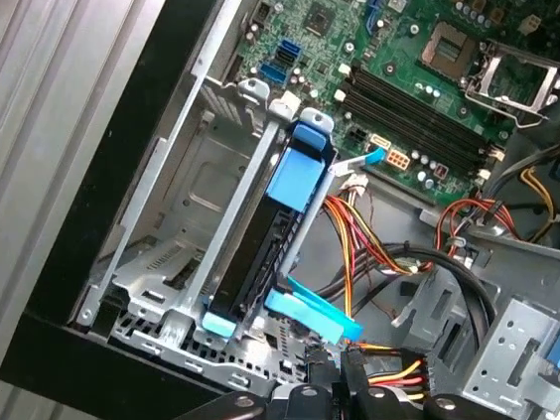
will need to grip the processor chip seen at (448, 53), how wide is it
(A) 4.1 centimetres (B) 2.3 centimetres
A
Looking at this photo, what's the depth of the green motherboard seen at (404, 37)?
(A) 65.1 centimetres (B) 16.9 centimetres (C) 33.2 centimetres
C
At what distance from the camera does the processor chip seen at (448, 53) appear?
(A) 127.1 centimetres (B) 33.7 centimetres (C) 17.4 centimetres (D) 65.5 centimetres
B
